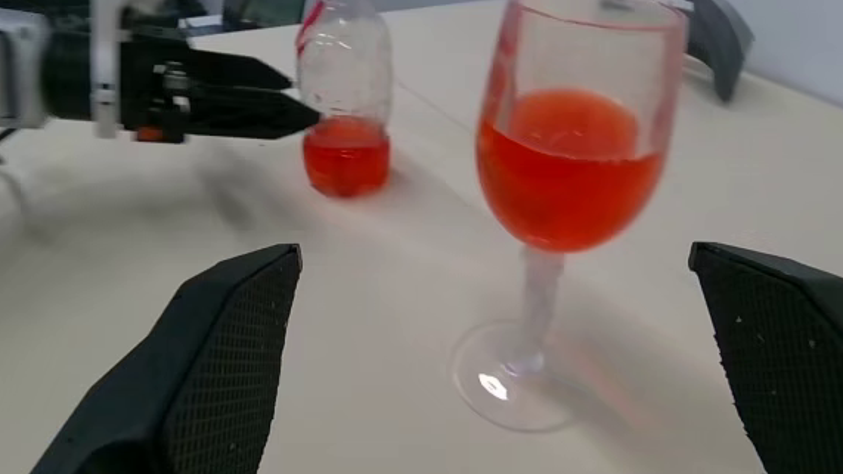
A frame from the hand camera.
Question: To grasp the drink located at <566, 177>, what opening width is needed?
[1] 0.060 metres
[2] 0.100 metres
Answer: 1

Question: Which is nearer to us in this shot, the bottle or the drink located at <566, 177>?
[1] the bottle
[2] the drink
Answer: 2

